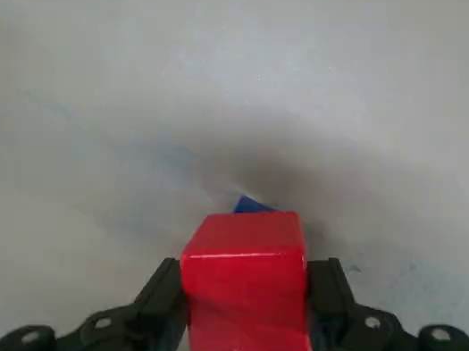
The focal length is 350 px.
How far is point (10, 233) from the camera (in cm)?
24.2
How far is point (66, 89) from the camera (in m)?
0.228
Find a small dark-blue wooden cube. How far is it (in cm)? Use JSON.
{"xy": [251, 204], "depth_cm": 23.1}
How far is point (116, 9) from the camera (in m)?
0.221
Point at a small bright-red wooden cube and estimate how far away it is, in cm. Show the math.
Position in the image: (246, 285)
Opposite edges: (181, 282), (306, 278)
Apparent span = √((306 − 181)² + (282 − 278)²) = 125 px
True span ≈ 4.3 cm
Distance = focal length × true span ÷ apparent span = 350 × 4.3 ÷ 125 = 12.0 cm
